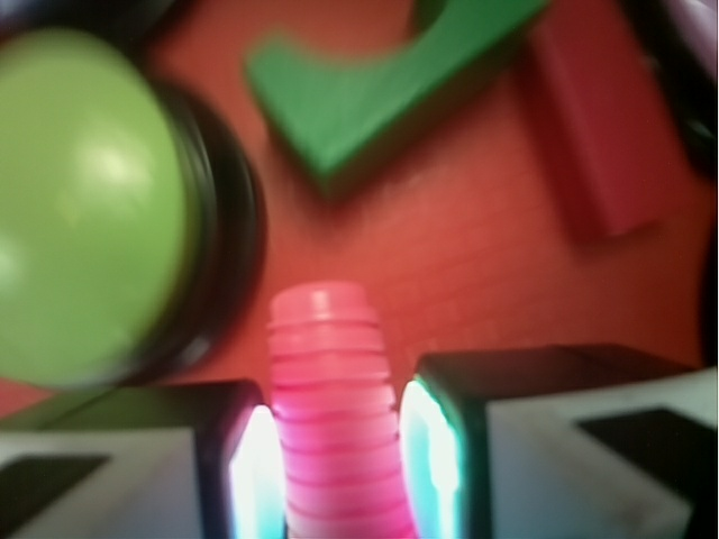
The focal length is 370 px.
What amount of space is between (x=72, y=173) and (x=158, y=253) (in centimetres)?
2.2

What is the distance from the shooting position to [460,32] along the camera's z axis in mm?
67

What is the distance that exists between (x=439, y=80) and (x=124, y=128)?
59 mm

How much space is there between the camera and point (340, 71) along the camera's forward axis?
0.068m

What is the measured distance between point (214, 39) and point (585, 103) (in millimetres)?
96

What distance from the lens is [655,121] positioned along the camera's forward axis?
7.9cm

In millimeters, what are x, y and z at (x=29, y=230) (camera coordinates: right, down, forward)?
(-59, -8, 65)

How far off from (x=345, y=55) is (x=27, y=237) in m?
0.086

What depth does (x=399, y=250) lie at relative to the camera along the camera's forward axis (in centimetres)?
9.7

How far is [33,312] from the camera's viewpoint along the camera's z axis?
66mm

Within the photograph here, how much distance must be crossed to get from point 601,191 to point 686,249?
0.043 meters

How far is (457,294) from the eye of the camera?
0.316ft

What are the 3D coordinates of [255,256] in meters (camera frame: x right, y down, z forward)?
(-0.022, -0.005, 0.095)

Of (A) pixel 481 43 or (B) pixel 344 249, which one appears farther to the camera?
(B) pixel 344 249

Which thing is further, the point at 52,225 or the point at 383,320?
the point at 383,320

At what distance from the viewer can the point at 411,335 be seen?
9.7 centimetres

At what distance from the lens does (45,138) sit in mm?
65

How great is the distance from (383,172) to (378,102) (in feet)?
0.097

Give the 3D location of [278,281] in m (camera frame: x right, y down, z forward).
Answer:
(-0.017, 0.002, 0.098)

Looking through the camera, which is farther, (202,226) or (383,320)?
(383,320)

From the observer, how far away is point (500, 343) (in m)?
0.096
